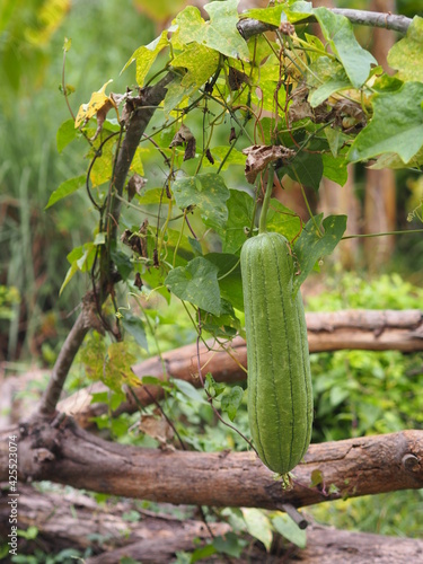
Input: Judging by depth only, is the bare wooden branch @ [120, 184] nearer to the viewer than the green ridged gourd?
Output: no
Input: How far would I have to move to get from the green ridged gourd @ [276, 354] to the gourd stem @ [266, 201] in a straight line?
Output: about 19.2 cm
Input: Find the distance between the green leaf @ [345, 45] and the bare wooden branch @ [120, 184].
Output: about 50.9 cm
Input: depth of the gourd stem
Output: about 119.9 cm
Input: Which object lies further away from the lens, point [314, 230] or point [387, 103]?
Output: point [314, 230]
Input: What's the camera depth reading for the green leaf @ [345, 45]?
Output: about 107.2 cm
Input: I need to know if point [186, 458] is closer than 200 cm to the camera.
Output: yes
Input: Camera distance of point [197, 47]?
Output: about 121.7 cm
